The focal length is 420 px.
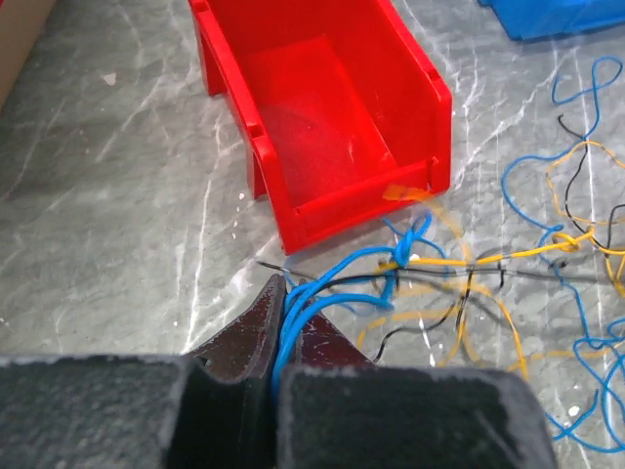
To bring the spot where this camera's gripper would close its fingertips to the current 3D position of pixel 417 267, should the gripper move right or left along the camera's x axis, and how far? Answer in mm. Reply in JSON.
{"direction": "right", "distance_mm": 80}

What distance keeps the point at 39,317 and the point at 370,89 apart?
10.57 inches

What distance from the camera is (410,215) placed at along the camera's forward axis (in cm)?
30.7

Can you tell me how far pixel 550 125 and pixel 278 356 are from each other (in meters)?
0.358

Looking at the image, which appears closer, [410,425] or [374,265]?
[410,425]

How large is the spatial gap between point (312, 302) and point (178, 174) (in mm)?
209

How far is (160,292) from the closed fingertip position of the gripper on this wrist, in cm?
14.8

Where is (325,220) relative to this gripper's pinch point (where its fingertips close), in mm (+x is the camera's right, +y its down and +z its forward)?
(15, -27, 107)

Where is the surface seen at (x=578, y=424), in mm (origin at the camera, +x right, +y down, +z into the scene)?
(174, 124, 272)

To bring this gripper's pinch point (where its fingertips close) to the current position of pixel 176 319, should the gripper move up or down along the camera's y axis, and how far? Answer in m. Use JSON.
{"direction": "down", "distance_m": 0.035}

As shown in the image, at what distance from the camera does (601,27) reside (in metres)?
0.398

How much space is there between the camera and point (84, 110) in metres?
0.300

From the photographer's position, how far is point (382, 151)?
317mm

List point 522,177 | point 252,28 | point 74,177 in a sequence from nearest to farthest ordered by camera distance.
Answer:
1. point 74,177
2. point 252,28
3. point 522,177

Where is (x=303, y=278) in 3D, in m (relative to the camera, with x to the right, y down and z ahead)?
(-0.006, 0.030, 0.281)

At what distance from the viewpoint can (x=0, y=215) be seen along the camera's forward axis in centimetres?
26.8

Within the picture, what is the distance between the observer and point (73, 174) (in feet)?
0.932

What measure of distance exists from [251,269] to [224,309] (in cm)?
3.1

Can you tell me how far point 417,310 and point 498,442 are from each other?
10.34 inches

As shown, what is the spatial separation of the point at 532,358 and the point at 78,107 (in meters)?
0.362

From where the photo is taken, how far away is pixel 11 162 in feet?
0.921

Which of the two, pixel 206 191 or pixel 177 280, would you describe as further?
pixel 206 191

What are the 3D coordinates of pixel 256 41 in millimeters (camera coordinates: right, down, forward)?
(-43, -147, 320)

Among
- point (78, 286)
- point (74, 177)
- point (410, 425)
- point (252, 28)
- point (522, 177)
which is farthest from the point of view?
point (522, 177)

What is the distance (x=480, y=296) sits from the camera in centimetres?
29.3

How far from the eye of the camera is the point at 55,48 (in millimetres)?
314

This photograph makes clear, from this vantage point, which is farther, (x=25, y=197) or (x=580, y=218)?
(x=580, y=218)
